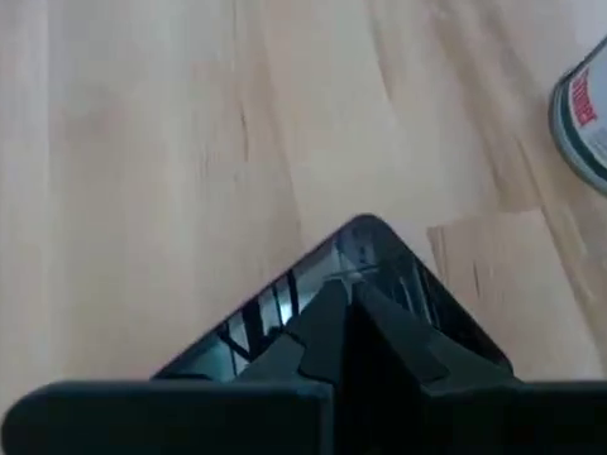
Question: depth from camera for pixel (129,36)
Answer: The depth is 153 millimetres.

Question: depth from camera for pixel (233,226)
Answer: The depth is 131 millimetres.

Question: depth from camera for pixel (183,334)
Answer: The depth is 121 millimetres.

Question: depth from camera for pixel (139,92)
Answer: The depth is 146 millimetres.

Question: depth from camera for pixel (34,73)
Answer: The depth is 148 millimetres.

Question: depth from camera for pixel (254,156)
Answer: The depth is 139 millimetres.

